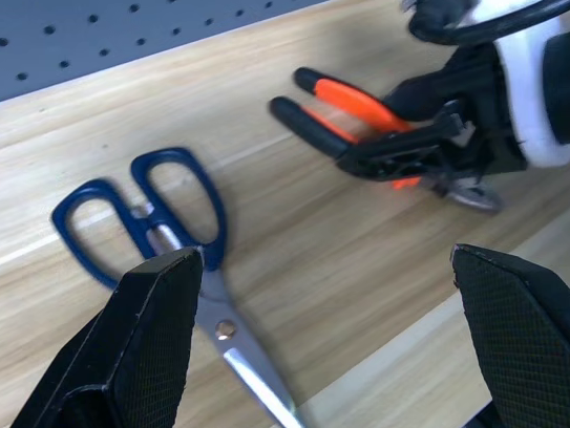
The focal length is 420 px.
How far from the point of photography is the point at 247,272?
0.749 feet

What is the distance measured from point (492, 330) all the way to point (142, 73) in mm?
261

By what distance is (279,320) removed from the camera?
0.722ft

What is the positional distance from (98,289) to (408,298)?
169 mm

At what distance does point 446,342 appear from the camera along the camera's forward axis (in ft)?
0.75

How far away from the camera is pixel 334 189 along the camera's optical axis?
25.9 centimetres

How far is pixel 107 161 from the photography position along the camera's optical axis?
0.797 feet

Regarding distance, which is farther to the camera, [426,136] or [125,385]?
[426,136]

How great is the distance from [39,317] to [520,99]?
24.0 centimetres

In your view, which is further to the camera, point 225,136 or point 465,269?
point 225,136

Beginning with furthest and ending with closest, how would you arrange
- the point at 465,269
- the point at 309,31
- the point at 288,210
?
the point at 309,31 > the point at 288,210 > the point at 465,269

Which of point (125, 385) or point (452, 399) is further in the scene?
point (452, 399)

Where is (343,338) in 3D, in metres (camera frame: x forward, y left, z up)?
(0.222, -0.032, -0.067)

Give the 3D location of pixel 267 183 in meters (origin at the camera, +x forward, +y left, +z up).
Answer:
(0.254, 0.011, 0.019)

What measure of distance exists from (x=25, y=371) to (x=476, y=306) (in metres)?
0.20

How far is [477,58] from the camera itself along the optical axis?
183 mm

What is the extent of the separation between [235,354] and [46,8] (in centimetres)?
22.5

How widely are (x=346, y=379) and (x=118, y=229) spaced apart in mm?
146

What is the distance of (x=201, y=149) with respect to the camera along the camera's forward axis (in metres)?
0.26

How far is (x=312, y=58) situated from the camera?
1.000 feet

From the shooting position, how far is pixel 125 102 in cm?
26.2

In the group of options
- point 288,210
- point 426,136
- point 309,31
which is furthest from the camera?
point 309,31

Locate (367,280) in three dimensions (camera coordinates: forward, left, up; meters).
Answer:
(0.238, -0.048, -0.039)
